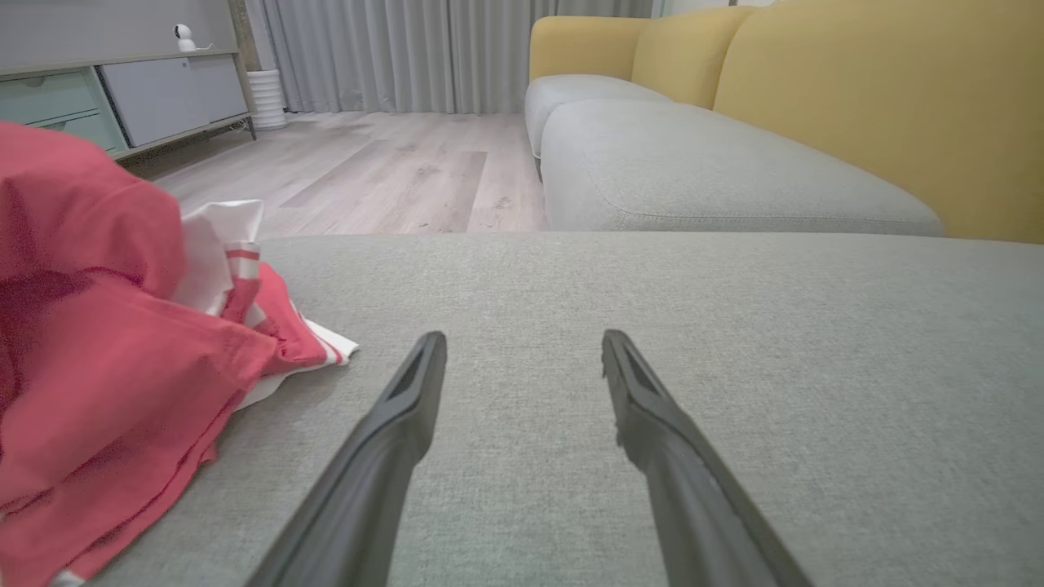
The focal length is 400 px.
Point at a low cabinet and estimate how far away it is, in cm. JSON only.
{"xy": [123, 98], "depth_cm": 153.1}
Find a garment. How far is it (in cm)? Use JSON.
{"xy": [107, 359], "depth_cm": 13.2}
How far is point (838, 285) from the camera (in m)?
0.289
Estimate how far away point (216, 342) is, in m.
0.151
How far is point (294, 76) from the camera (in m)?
3.185
